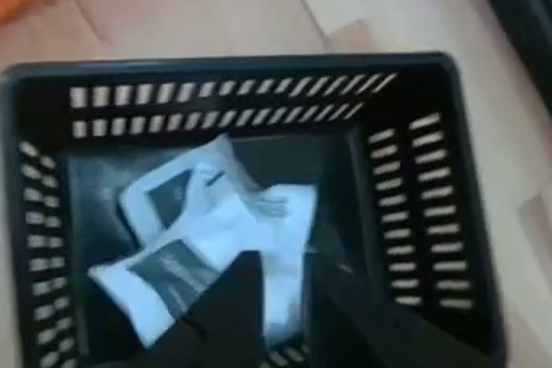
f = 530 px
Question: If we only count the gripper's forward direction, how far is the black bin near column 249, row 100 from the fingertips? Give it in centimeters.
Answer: 9.2 cm

